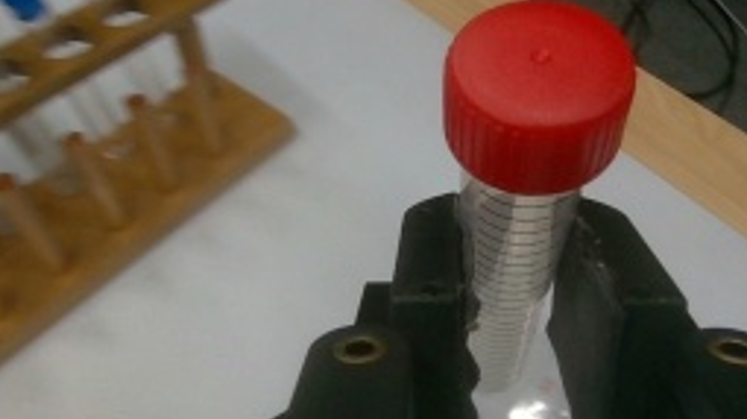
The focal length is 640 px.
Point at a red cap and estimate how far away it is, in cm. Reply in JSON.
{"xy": [540, 74], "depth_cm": 5.7}
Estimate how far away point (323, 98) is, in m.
0.383
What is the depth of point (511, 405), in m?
0.267
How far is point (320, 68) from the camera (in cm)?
39.9
